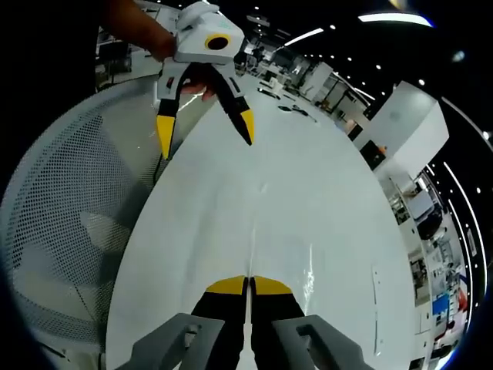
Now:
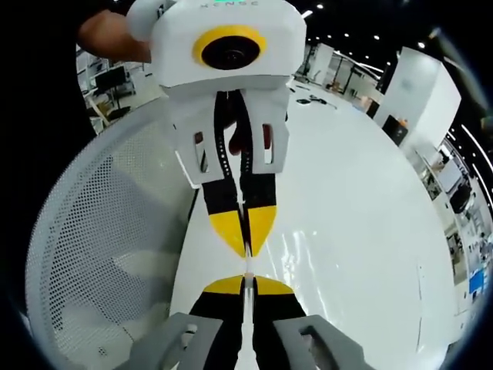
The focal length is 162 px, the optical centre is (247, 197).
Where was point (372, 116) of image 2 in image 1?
[352, 139]
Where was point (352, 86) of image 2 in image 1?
[341, 108]
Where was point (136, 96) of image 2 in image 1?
[131, 73]
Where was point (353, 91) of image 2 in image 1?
[341, 112]
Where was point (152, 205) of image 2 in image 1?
[123, 171]
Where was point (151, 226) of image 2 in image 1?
[119, 190]
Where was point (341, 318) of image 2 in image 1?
hidden
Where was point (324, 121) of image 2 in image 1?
[303, 131]
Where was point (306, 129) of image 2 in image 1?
[283, 135]
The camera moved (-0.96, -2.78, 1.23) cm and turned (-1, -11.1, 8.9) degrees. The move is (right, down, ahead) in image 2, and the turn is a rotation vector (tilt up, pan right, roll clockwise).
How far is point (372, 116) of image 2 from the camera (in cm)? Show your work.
Match in image 1: (352, 139)
Lens distortion: too large to triangulate
Estimated depth ≈ 229.1 cm
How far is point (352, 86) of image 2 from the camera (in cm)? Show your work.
Match in image 1: (341, 108)
Lens distortion: too large to triangulate
Estimated depth ≈ 389.7 cm
